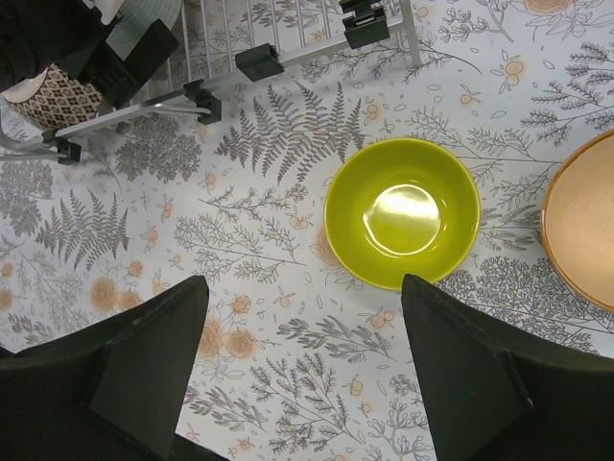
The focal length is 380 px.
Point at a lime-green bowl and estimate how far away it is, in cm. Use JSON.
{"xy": [401, 210], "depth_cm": 31.6}
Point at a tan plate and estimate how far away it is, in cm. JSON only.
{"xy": [578, 206], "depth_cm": 27.2}
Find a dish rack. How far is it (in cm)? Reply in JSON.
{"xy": [199, 71], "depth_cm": 40.7}
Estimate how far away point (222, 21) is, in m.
0.401
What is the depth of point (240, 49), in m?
0.391
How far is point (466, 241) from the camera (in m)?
0.265
